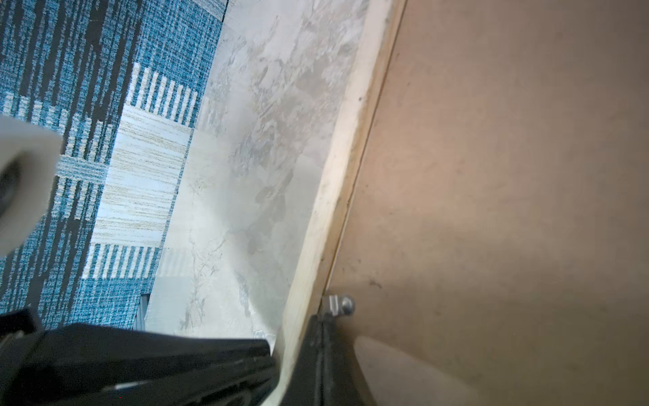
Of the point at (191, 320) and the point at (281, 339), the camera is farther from the point at (191, 320).
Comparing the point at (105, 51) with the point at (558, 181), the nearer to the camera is the point at (558, 181).
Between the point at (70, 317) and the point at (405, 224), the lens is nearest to the point at (405, 224).
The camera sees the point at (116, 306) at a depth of 48 cm.
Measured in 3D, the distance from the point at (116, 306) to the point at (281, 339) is 57 cm.
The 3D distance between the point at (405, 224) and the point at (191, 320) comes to 27 cm.
